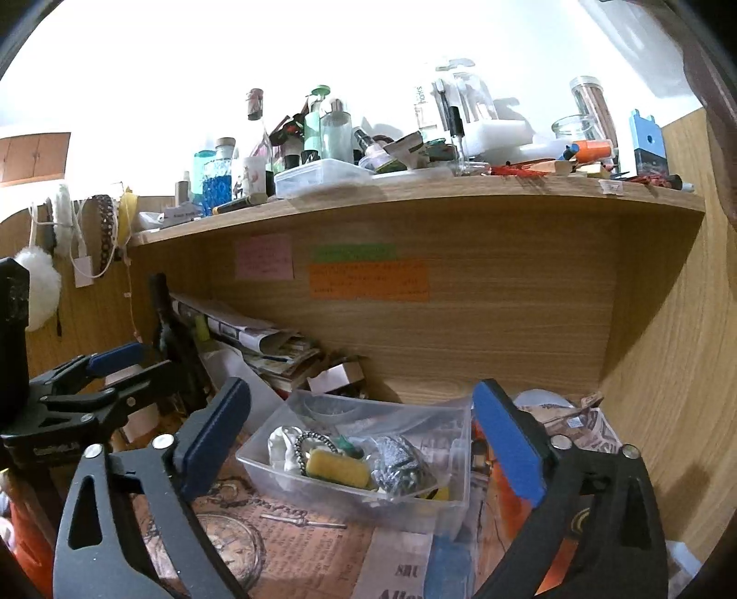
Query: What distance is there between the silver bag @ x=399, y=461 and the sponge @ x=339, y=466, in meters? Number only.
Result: 0.062
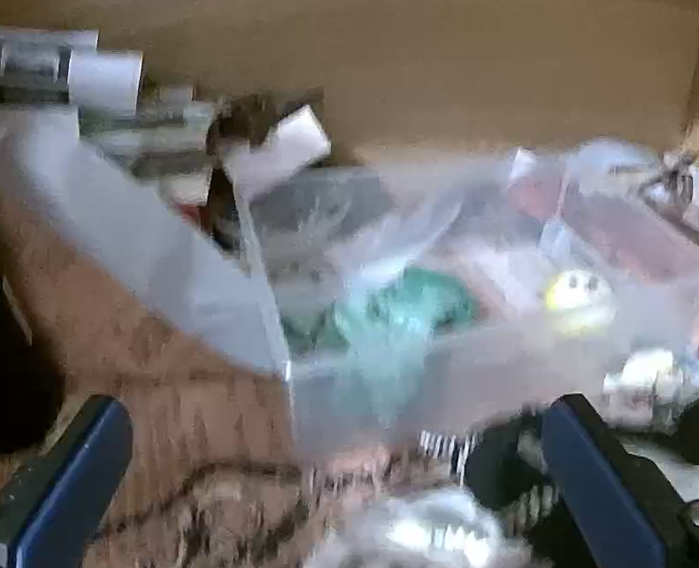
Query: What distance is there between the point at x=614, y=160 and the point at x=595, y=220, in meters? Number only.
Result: 0.206
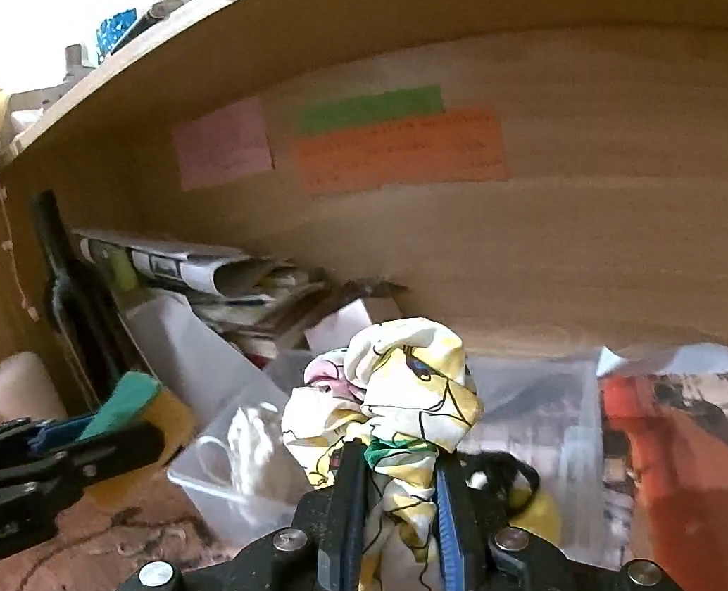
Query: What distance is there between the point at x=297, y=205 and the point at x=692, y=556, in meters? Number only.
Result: 0.465
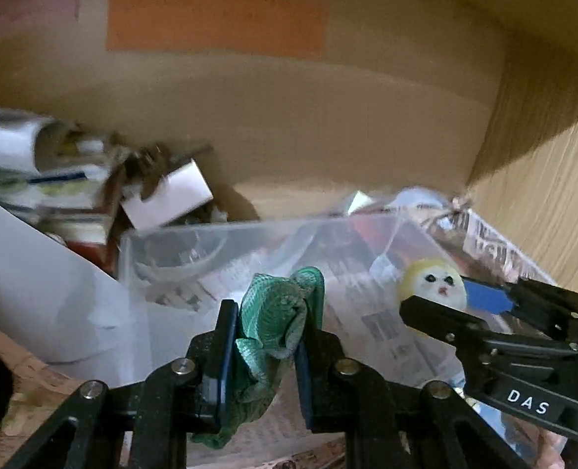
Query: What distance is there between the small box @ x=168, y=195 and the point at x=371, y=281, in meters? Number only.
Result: 0.219
